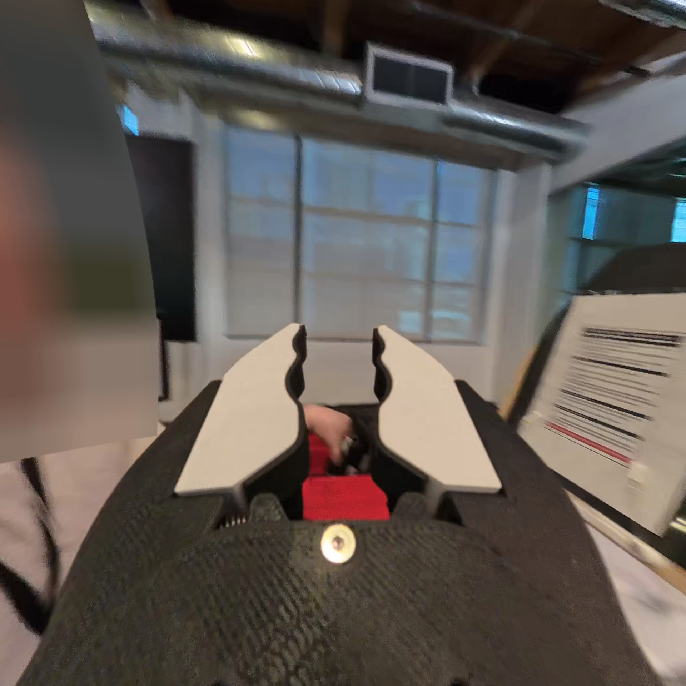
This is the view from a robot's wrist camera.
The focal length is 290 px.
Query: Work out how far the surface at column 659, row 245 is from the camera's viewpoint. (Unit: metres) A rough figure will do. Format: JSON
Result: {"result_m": 0.5}
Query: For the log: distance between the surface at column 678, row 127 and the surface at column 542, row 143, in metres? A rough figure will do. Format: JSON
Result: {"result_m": 0.9}
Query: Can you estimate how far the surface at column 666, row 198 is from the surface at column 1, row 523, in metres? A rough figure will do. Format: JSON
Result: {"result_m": 6.2}
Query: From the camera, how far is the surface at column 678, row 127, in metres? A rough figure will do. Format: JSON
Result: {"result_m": 2.0}
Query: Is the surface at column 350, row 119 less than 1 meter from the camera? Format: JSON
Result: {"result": false}
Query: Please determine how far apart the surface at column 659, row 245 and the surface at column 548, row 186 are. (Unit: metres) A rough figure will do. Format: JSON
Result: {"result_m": 3.4}
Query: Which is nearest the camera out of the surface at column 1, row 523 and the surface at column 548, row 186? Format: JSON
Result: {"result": "surface at column 1, row 523"}
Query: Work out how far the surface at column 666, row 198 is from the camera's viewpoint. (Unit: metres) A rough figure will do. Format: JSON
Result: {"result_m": 3.9}
